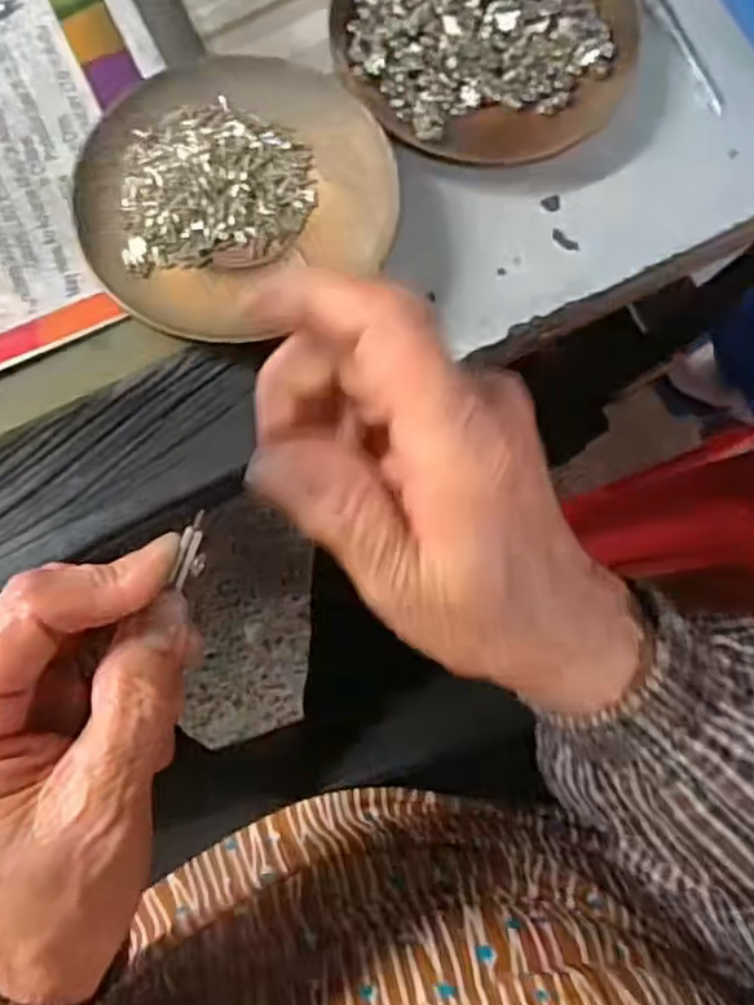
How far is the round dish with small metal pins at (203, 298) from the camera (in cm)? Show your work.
Edges: (72, 199), (401, 199)
Actual span ~ 12.2 cm
Span in the image = 401 - 72 = 329 px
Focal length ~ 810 px
Distance from the camera = focal length * actual span / span in the image = 810 * 12.2 / 329 = 30.0 cm
